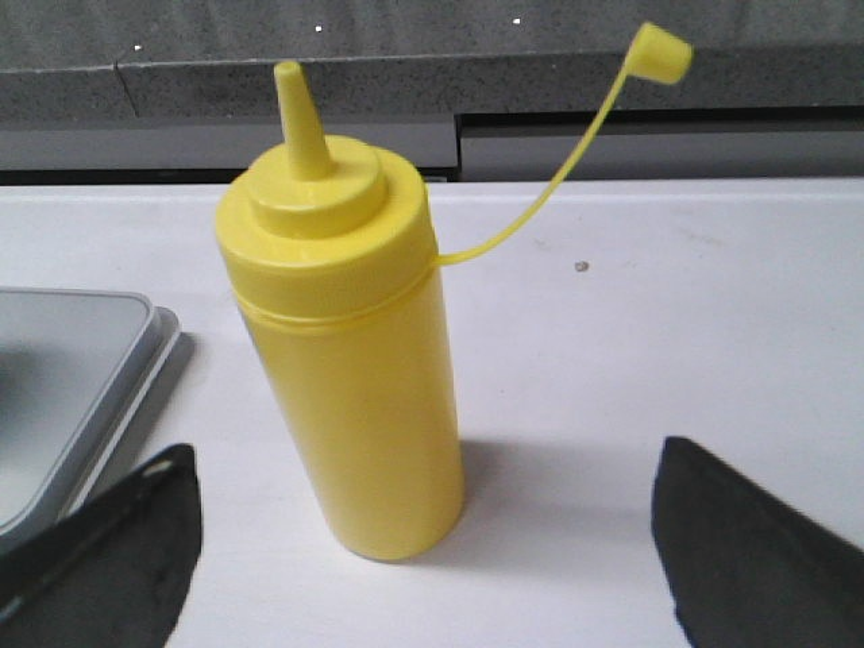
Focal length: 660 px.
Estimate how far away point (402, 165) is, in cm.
19.6
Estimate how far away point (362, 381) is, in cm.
20.0
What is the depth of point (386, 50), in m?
0.425
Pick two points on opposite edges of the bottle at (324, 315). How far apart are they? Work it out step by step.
Actual size ≈ 5.8 cm
Edges: (253, 338), (440, 280)
Apparent size = √((440 − 253)² + (338 − 280)²) = 196 px
